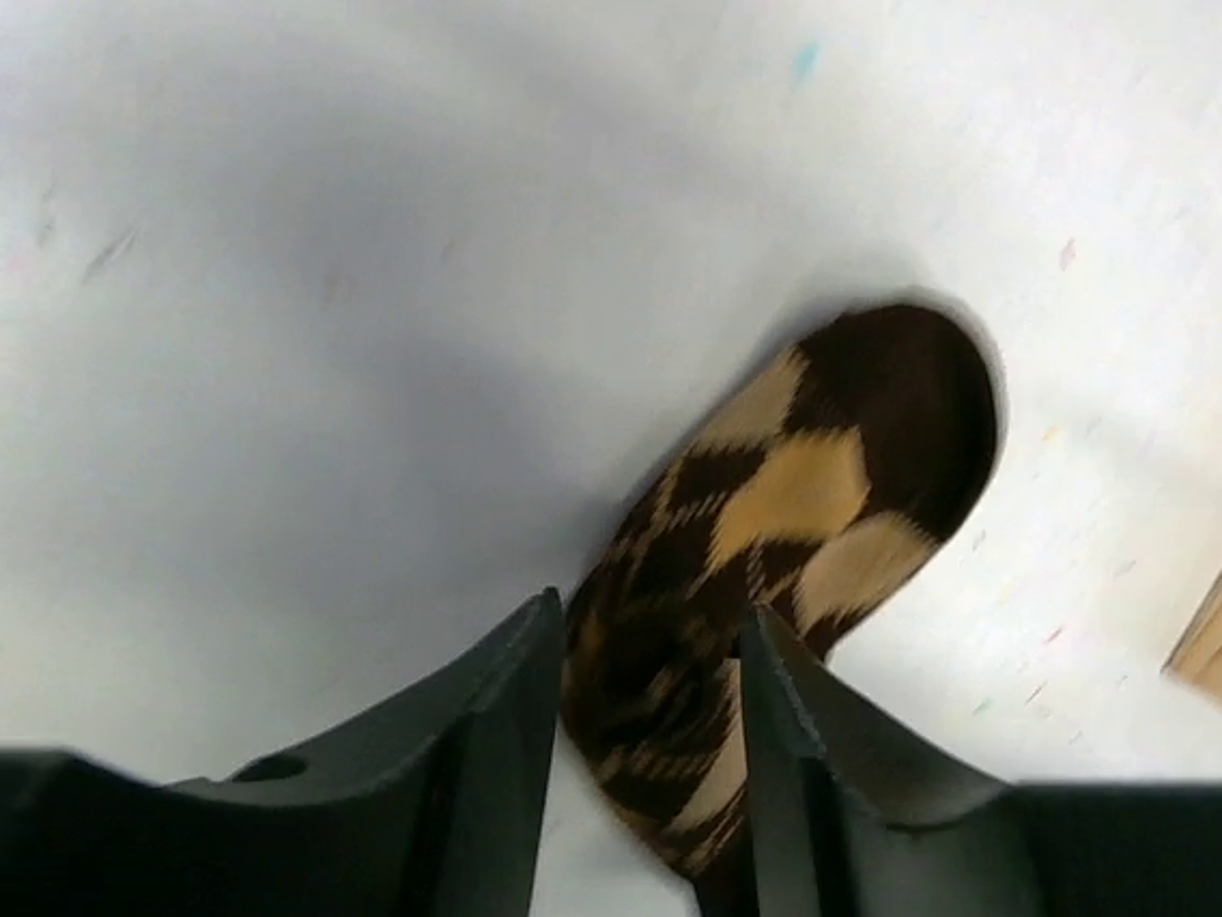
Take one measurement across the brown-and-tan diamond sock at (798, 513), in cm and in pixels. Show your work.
Actual size ≈ 12.8 cm
Edges: (605, 793), (938, 311)
Apparent size = √((938 − 605)² + (793 − 311)²) = 586 px
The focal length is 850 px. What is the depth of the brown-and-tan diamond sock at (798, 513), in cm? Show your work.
Depth = focal length × actual size / apparent size = 850 × 12.8 / 586 = 18.6 cm
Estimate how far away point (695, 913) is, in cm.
20.6
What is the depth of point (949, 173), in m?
0.195
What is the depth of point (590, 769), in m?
0.177
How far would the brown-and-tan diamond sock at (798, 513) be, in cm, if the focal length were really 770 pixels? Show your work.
Depth = focal length × actual size / apparent size = 770 × 12.8 / 586 = 16.8 cm
